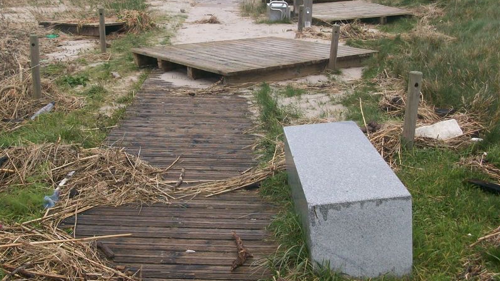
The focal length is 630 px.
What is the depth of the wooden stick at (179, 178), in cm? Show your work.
Endpoints: (184, 167), (174, 189)
Actual size ≈ 16.8 cm
Apparent size = √((184 - 174)² + (189 - 167)²) = 24 px
Distance = focal length · actual size / apparent size = 630 · 16.8 / 24 = 441.0 cm
